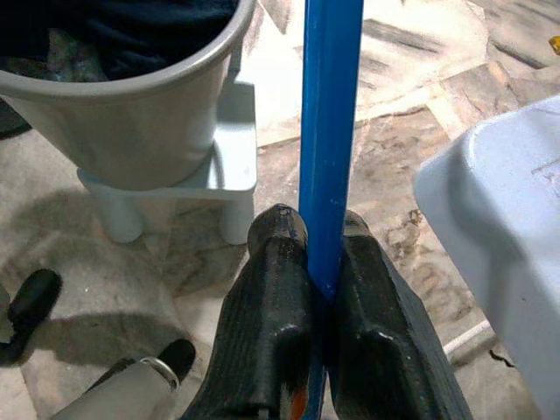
Q1. depth of pixel (289, 259)
A1. roughly 6.9 centimetres

Q2. depth from camera for pixel (45, 373)
A2. roughly 68.4 centimetres

Q3. Estimate the camera's range to pixel (200, 52).
A3. roughly 31.0 centimetres

Q4. Need to know how much deeper pixel (287, 45) is than pixel (503, 208).
A4. roughly 91.6 centimetres

Q5. How much distance lies between pixel (200, 52) and pixel (24, 136), point to point?
A5. roughly 74.4 centimetres

Q6. How far is it from pixel (289, 259) over to pixel (287, 45)?
A6. roughly 110.7 centimetres

Q7. From where this photo was taken, how far away is pixel (218, 17)?
A7. roughly 35.4 centimetres

Q8. Please give distance of pixel (503, 208) from pixel (45, 373).
A8. roughly 82.4 centimetres

